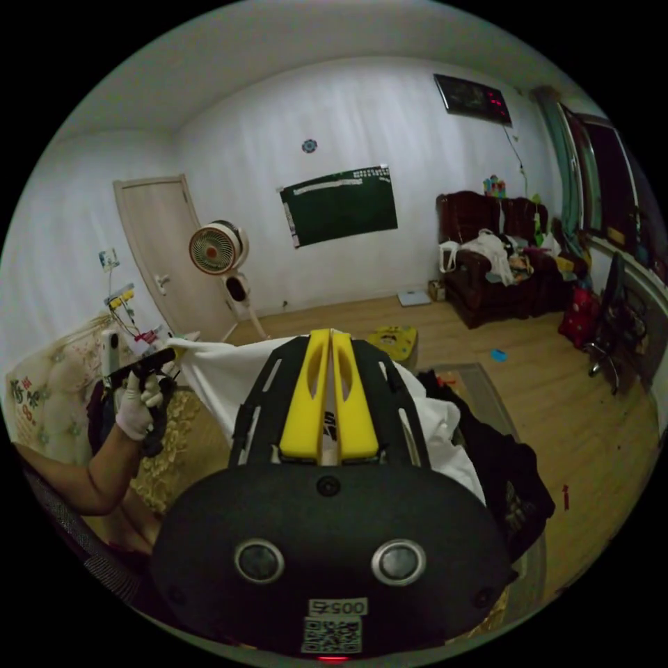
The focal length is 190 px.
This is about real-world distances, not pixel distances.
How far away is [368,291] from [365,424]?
241.6 cm

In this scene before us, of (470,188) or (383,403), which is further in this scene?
(470,188)

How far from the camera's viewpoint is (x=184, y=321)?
5.795 ft

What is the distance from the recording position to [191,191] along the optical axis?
5.386 feet

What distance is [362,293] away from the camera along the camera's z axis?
7.840 ft

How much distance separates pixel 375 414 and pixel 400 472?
0.085 ft

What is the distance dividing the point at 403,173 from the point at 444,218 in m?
0.650

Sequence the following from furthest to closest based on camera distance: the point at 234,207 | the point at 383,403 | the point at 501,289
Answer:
the point at 234,207 > the point at 501,289 > the point at 383,403

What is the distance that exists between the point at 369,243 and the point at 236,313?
204.2cm

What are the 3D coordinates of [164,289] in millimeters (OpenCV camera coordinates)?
(-1780, -507, 1518)

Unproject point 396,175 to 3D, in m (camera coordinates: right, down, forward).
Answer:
(0.642, -1.702, 1.559)

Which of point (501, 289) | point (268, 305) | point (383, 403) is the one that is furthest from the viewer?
point (268, 305)

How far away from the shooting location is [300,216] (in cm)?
189.7

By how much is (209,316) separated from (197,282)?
1.470 ft

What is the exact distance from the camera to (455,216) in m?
1.536

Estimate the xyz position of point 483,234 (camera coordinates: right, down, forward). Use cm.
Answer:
(144.6, -102.2, 141.8)

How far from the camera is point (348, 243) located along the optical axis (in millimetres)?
2052

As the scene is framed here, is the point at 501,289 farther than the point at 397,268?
No

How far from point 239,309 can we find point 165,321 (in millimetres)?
1142

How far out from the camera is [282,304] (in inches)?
100.69

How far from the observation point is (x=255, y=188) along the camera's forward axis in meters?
1.708

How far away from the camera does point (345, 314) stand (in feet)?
7.268

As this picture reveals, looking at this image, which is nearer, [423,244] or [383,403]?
[383,403]
